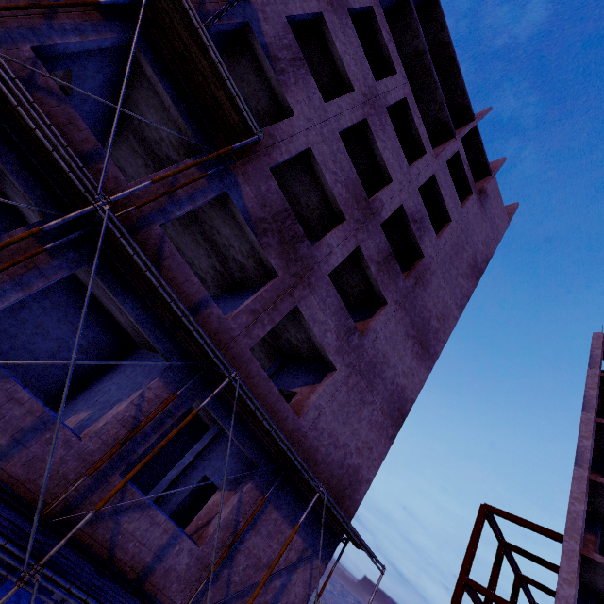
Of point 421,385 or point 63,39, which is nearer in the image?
point 63,39

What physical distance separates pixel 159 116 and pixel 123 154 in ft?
13.4

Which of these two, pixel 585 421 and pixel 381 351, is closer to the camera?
pixel 381 351

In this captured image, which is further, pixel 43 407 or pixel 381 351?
pixel 381 351

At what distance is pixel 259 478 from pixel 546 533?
56.0ft

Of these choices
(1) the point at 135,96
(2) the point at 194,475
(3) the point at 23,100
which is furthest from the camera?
(2) the point at 194,475

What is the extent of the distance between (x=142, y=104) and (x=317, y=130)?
226 inches

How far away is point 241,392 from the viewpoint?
6.52 metres

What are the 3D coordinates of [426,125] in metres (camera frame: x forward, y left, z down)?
(19.16, -7.87, -11.16)

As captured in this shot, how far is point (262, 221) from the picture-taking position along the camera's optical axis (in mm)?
9227

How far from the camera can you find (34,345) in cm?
1176

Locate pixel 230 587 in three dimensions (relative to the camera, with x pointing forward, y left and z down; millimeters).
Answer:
(7863, 1855, 7433)

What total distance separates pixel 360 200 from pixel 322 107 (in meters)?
3.65

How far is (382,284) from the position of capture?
1278 cm

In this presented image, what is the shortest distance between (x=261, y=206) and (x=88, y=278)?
667cm

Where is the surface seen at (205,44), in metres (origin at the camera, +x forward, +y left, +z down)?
(6.79, 2.18, -5.78)

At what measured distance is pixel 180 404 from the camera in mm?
7387

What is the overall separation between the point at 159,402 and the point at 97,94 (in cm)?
949

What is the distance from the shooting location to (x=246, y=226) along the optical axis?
896cm

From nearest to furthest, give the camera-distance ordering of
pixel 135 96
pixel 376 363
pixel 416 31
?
pixel 135 96 < pixel 376 363 < pixel 416 31

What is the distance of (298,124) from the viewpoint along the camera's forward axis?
34.1 feet

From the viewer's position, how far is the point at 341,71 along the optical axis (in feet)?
40.5

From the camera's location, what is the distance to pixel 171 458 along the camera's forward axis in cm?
1456
